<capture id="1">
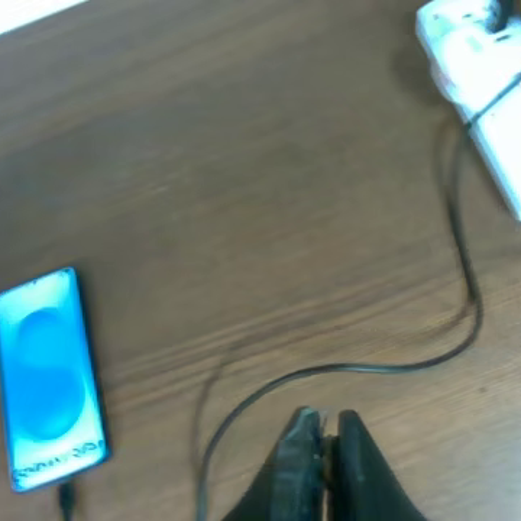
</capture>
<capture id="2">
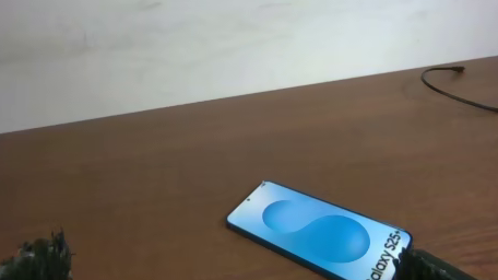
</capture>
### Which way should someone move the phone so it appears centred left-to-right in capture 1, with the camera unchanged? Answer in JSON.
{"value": "right"}

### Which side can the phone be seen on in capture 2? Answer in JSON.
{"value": "right"}

